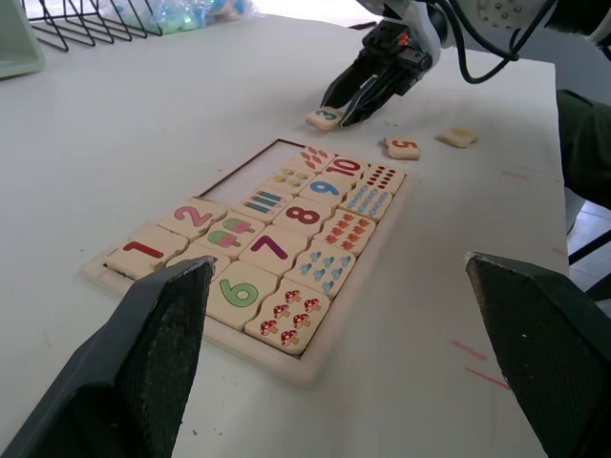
- foreground pick, the spot at pixel (x=149, y=325) vs the spot at pixel (x=207, y=119): The spot at pixel (x=149, y=325).
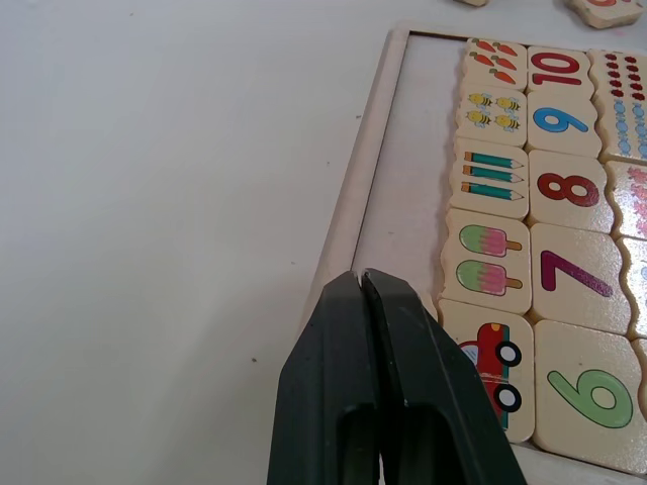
- foreground pick, the spot at pixel (x=522, y=172) vs the spot at pixel (x=193, y=328): The spot at pixel (x=193, y=328).
